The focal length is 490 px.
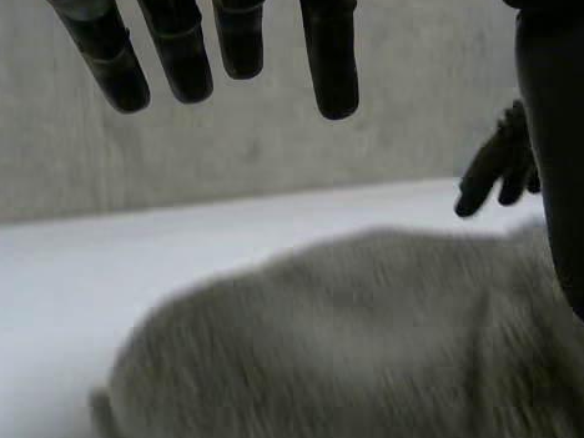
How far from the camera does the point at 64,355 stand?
13.02 inches

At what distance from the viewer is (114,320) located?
376 millimetres

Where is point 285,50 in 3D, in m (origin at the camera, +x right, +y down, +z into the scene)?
(-0.009, -0.248, 0.731)

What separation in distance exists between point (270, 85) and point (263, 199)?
168 millimetres

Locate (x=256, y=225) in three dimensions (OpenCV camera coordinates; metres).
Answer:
(-0.043, 0.008, 0.617)

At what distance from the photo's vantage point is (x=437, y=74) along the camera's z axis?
0.890m

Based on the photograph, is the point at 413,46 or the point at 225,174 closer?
the point at 225,174

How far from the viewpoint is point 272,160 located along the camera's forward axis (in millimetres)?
754

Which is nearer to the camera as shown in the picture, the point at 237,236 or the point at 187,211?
the point at 237,236

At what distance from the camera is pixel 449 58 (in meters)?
0.899

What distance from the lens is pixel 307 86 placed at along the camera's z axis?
2.495 ft

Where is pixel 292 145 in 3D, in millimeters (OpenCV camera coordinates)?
(2, -114, 767)

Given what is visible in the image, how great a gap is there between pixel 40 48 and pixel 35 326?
1.185 feet

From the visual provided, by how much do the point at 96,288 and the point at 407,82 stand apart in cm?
64.2

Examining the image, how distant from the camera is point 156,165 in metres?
0.670

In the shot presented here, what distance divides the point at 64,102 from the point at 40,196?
0.376 feet

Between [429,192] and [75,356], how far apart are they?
0.631 meters

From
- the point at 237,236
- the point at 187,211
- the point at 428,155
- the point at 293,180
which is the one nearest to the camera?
the point at 237,236

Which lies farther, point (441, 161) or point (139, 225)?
point (441, 161)

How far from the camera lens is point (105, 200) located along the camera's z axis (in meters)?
0.645

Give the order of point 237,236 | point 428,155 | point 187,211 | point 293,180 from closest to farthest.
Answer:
point 237,236 < point 187,211 < point 293,180 < point 428,155

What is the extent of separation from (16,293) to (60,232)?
0.543 ft

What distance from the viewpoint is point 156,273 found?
0.461 m
